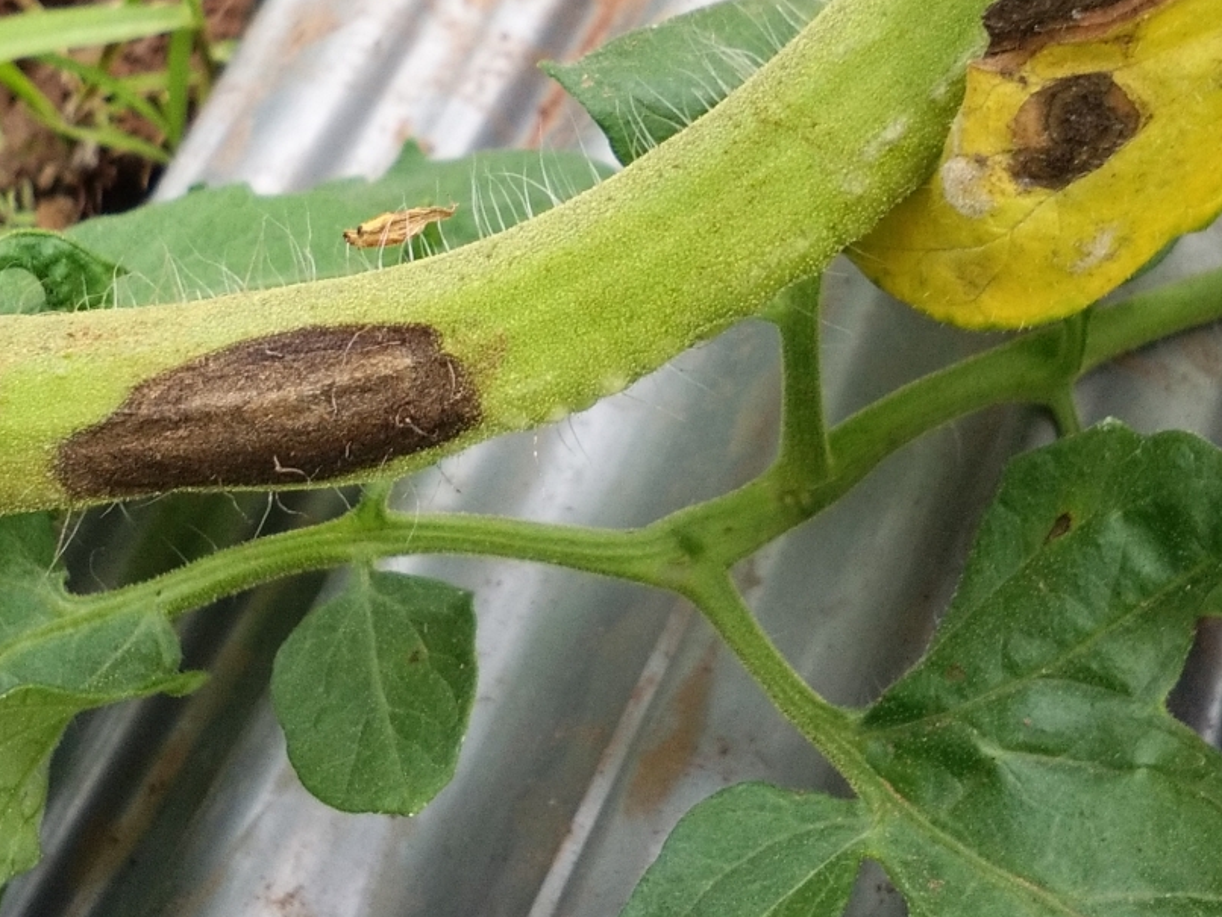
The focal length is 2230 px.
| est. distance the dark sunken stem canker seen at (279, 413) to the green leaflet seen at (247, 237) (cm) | 5 |
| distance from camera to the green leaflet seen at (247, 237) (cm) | 18 |
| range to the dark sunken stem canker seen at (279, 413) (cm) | 13 |
